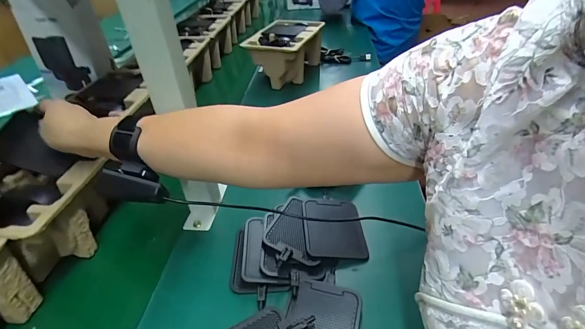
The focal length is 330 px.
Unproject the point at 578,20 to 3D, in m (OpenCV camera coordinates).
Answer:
(0.141, -0.071, 0.161)

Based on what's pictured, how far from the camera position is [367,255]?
0.41 metres

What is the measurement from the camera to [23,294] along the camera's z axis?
1.208ft

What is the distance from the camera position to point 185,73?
37.3cm

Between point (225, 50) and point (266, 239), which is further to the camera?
point (225, 50)

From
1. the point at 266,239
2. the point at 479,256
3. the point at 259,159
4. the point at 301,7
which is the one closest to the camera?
the point at 479,256

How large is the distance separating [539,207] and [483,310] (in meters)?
0.07

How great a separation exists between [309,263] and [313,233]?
0.04 m

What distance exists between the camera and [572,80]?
167 millimetres

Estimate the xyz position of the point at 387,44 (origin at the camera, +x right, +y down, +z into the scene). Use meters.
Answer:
(0.348, -0.437, 1.192)

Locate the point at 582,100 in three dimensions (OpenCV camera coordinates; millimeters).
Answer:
(147, -32, 166)

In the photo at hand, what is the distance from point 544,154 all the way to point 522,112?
0.096 ft

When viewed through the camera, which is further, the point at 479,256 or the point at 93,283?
the point at 93,283

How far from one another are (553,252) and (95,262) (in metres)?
0.52

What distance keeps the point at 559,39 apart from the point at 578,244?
102mm

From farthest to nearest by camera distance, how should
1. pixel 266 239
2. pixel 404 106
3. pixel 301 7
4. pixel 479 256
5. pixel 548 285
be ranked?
pixel 301 7
pixel 266 239
pixel 404 106
pixel 479 256
pixel 548 285

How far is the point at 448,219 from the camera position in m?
0.20

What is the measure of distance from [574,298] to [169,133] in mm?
341

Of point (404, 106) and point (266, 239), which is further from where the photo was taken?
point (266, 239)

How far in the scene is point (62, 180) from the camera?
1.319 feet

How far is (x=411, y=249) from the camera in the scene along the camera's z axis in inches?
16.52

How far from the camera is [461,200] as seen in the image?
0.631 feet

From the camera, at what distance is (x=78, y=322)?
0.42m
